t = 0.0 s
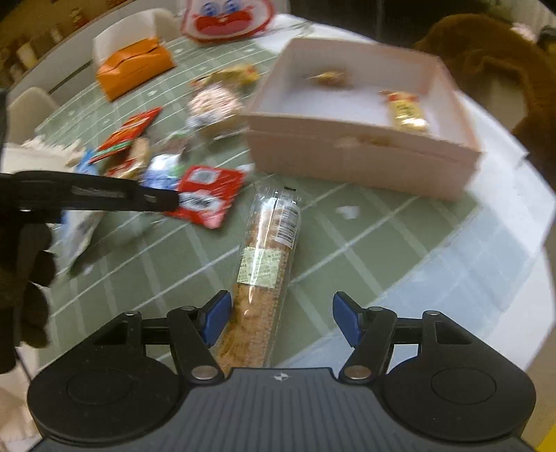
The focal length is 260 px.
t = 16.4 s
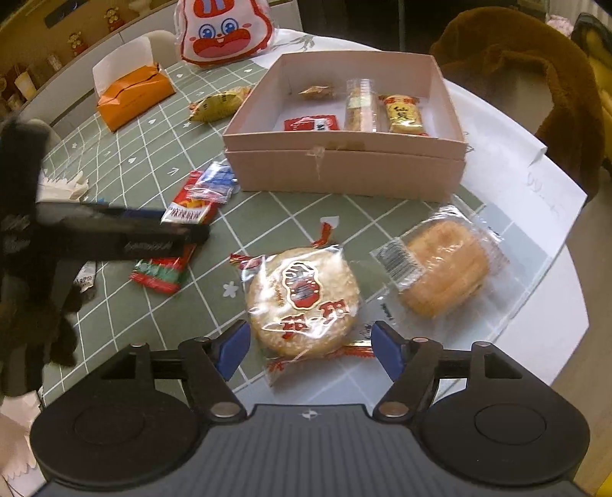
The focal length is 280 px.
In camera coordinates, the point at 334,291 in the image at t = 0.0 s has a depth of 187 millimeters.
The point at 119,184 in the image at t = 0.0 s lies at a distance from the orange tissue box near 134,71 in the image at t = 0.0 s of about 424 millimeters.
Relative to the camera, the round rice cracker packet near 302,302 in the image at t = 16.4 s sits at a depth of 180 millimeters.
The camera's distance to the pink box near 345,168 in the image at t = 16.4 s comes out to 224 millimeters.
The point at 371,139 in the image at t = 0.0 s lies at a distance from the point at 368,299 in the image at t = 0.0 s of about 119 millimeters.
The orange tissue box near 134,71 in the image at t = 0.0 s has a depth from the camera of 371 millimeters.
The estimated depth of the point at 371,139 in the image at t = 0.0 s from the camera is 178 millimeters.
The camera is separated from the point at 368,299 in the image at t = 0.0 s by 180 millimeters.
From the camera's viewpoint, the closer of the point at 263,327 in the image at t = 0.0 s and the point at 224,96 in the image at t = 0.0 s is the point at 263,327 in the image at t = 0.0 s.
